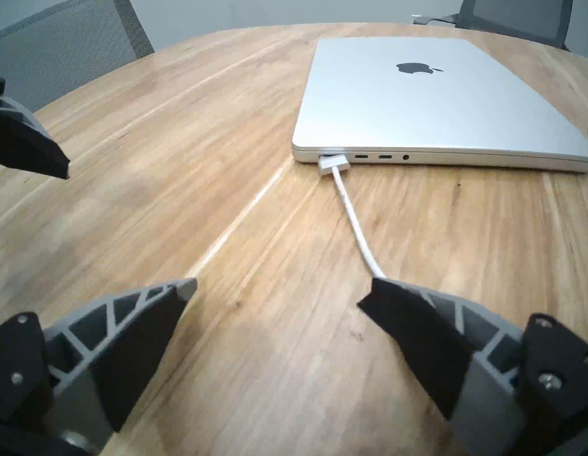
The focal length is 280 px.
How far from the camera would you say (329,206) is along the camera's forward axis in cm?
16.0

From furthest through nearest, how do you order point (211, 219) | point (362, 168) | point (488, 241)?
1. point (362, 168)
2. point (211, 219)
3. point (488, 241)

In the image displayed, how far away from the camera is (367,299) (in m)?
0.116

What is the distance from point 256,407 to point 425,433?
5.8 cm

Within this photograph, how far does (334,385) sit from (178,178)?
164 millimetres

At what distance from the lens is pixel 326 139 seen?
0.179 m

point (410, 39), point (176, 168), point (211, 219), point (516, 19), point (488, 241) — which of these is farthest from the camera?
point (516, 19)

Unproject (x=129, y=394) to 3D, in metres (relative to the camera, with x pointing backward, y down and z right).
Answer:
(-0.067, 0.045, -0.043)

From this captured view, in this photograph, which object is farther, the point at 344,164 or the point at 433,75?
the point at 433,75

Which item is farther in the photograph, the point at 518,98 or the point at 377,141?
the point at 518,98

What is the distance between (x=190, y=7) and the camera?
1713 millimetres

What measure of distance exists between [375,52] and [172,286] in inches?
13.52

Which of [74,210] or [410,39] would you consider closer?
[74,210]

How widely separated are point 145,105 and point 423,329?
1.175 ft

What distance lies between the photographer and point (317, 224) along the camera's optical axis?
150 mm

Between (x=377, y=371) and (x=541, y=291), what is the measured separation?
0.281 ft

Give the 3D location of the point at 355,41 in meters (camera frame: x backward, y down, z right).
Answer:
(-0.350, -0.257, 0.087)

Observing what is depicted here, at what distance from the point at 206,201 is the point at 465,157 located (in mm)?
165

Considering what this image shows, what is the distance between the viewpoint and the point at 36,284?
135 mm

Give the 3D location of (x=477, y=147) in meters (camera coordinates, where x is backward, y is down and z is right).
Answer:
(-0.160, -0.049, 0.114)

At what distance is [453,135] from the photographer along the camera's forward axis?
17.0cm

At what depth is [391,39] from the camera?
0.349 meters

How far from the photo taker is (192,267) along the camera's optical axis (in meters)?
0.138
